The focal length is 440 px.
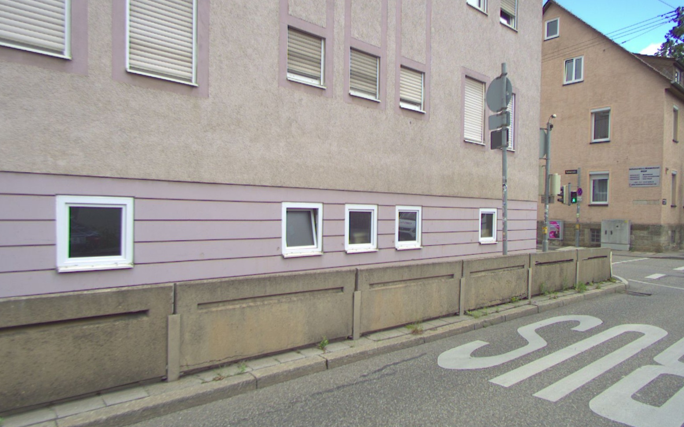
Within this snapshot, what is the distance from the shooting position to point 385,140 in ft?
25.7

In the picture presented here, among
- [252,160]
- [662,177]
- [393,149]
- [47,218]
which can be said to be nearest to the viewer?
[47,218]

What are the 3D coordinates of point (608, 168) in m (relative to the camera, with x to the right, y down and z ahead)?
(12.90, -2.10, 21.41)

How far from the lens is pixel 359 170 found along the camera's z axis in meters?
7.48

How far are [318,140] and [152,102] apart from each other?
8.36ft

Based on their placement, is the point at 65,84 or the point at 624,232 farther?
the point at 624,232

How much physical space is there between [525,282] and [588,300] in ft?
5.44

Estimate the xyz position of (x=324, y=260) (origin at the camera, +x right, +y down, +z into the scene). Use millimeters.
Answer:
(-287, 719, 6987)

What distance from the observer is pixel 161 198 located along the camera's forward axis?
17.5 ft

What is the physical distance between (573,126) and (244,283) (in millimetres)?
21800

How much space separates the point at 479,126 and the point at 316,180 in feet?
15.9

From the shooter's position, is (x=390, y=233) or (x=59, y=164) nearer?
(x=59, y=164)

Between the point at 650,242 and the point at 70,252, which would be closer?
the point at 70,252

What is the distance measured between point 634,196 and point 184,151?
2169cm

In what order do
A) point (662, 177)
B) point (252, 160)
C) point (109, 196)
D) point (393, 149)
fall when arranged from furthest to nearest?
point (662, 177) → point (393, 149) → point (252, 160) → point (109, 196)

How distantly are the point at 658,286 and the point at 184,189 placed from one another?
10.9m

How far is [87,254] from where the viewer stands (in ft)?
15.9

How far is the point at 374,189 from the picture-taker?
7765mm

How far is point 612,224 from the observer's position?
68.2 ft

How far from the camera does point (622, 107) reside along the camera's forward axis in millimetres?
20925

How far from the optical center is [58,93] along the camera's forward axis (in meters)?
4.59

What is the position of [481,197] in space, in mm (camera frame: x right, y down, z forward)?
(3155, -342, 9971)

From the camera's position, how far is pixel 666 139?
19688mm
